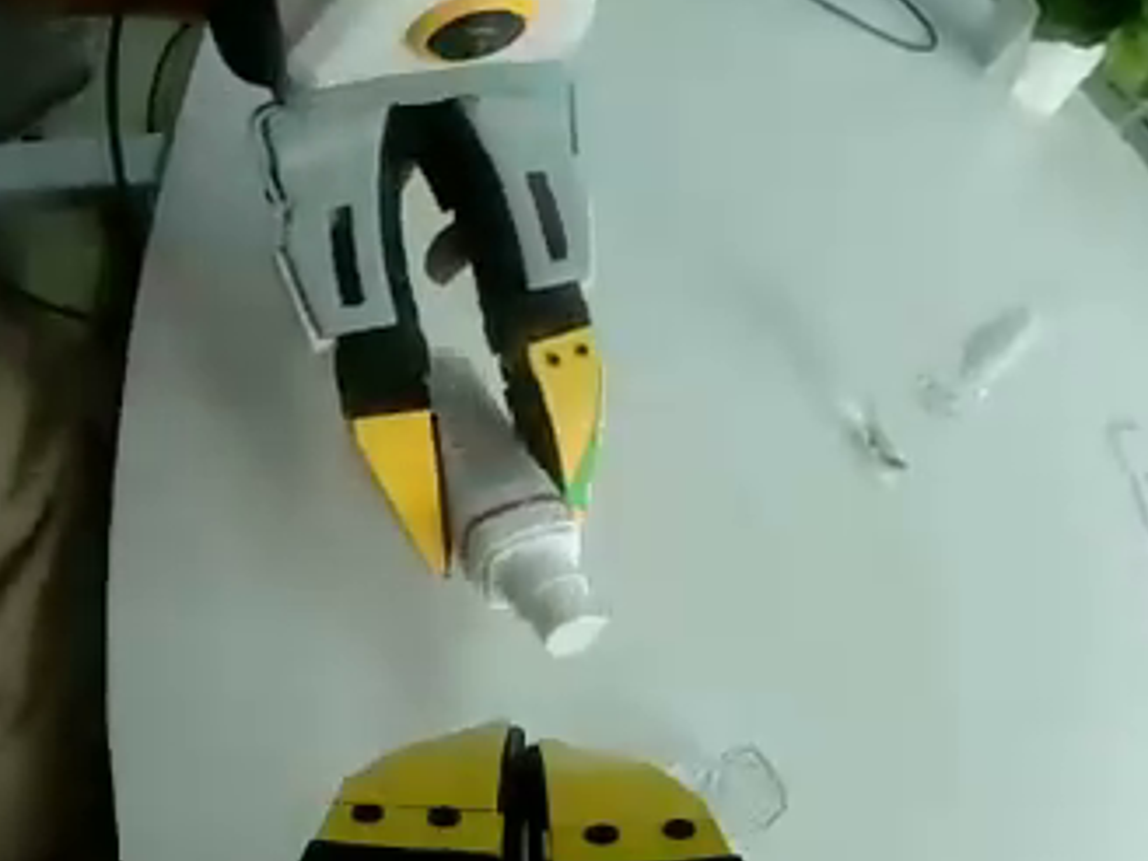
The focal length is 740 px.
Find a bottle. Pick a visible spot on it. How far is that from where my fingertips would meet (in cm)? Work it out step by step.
Where the fingertips would meet: at (605, 682), depth: about 12.8 cm
Bottle: at (516, 533), depth: about 18.1 cm
Forward = object depth - fingertip depth = 18.1 - 12.8 = 5.3 cm
Right of the fingertips: about -1.8 cm
Down from the fingertips: about -1.7 cm
Straight-line distance = sqrt(forward^2 + right^2 + down^2) = sqrt(5.3^2 + (-1.8)^2 + (-1.7)^2) = 5.8 cm
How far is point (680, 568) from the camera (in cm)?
27.2
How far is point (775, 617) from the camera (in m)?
0.27
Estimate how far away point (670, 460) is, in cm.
30.0
